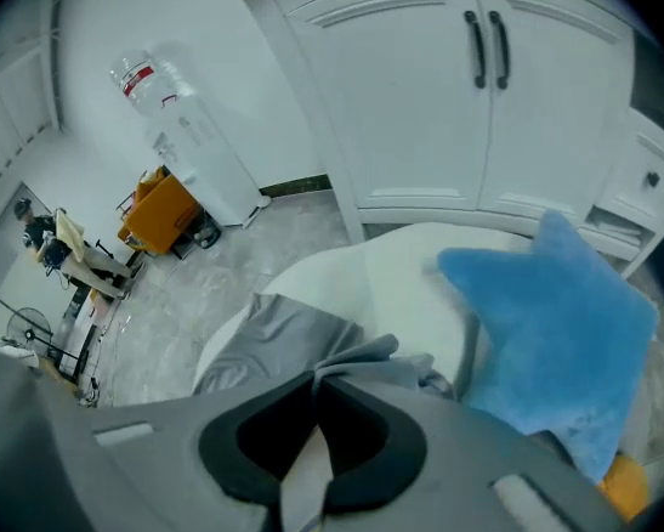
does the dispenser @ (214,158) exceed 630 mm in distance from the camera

Yes.

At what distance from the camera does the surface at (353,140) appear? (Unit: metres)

0.320

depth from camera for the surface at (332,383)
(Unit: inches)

3.3

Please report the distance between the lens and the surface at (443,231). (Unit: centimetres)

35.6

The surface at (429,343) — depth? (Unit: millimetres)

247

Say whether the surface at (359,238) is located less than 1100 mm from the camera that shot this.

Yes.

